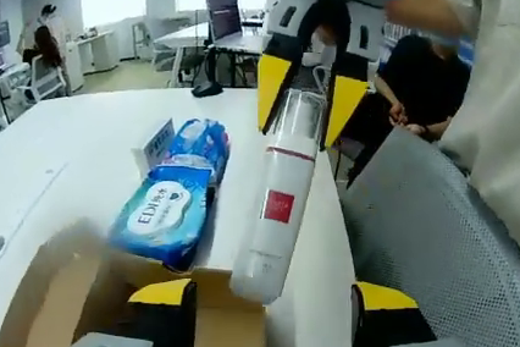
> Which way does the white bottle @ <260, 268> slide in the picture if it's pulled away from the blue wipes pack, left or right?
right
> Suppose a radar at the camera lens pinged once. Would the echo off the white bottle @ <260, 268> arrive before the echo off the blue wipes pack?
yes
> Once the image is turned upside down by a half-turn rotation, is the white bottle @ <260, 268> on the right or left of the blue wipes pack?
left
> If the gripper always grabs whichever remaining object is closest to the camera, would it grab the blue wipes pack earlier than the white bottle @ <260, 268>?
no
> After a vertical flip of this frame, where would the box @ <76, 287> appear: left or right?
left
